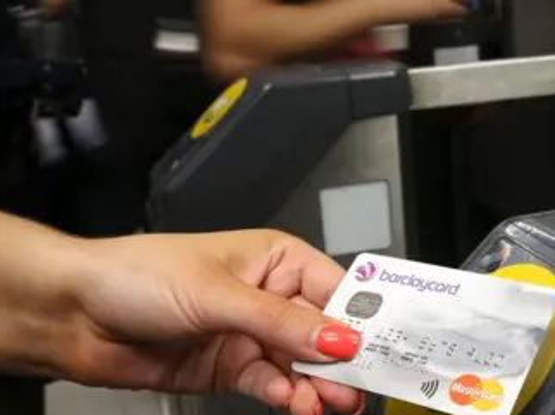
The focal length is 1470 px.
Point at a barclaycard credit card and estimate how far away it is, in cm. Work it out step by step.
Position in the image: (438, 336)
Endpoints: (324, 312), (538, 346)
Span in the image = √((538 - 324)² + (346 - 312)²) = 217 px
True span ≈ 8.2 cm
Depth = focal length · true span / span in the image = 1470 · 8.2 / 217 = 55.5 cm
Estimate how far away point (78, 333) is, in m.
0.674
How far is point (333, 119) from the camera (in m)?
0.791
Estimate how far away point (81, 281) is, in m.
0.655
